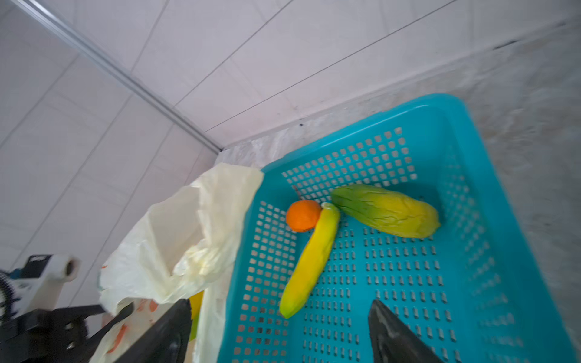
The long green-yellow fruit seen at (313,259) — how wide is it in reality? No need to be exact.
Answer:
I'd estimate 4 centimetres.
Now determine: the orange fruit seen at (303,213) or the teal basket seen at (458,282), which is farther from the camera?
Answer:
That's the orange fruit.
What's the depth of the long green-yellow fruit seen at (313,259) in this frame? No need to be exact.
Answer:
Approximately 29 centimetres.
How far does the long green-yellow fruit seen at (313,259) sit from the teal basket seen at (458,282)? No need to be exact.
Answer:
I get 16 centimetres.
